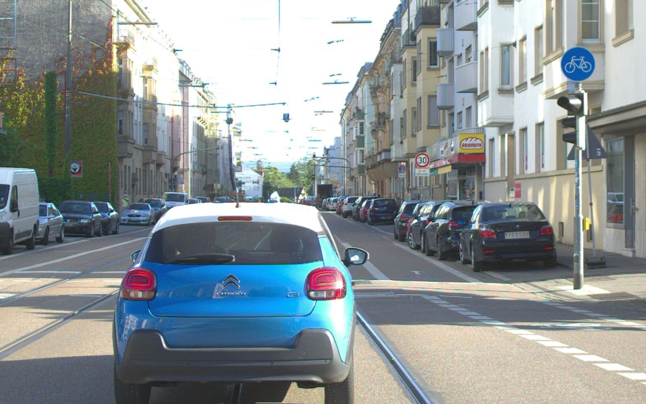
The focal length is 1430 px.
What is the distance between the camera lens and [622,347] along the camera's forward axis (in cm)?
1520

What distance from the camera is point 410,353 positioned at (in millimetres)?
14389

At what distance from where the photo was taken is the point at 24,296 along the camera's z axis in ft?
75.7

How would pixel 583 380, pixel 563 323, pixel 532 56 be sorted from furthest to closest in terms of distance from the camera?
pixel 532 56
pixel 563 323
pixel 583 380

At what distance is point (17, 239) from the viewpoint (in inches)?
1558

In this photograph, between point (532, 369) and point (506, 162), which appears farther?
point (506, 162)

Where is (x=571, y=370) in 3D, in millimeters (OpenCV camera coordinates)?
(2278, 1531, 13055)

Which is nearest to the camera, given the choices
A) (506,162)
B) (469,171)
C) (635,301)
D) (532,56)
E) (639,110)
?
(635,301)

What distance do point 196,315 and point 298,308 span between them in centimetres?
66

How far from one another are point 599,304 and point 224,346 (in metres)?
13.7

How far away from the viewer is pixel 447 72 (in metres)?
78.2

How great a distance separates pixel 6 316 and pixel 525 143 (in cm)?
3620

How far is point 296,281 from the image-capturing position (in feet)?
30.8

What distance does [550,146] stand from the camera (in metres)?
46.9

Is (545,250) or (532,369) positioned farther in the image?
(545,250)

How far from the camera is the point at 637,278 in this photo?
26.3 m

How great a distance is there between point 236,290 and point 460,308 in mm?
11562

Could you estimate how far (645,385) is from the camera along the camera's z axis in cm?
1193

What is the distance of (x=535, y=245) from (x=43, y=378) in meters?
19.2

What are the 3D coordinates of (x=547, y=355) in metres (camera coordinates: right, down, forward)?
(2.25, 1.52, 14.29)

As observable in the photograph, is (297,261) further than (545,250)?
No

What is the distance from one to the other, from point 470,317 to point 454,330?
1945mm

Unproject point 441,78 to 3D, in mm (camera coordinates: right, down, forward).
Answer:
(6505, -6719, 78199)
